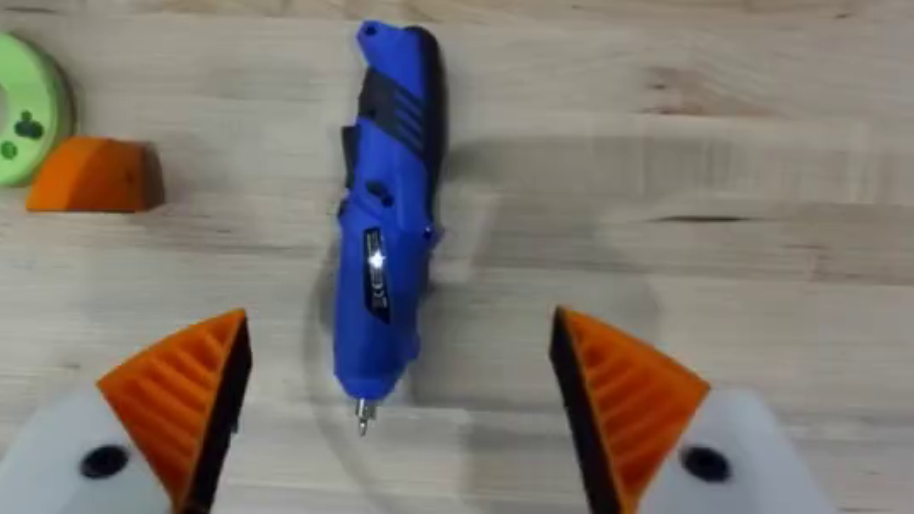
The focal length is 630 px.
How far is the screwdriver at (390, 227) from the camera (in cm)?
34.4
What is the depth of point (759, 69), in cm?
35.0
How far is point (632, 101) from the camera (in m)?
0.35
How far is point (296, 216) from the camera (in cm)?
37.1
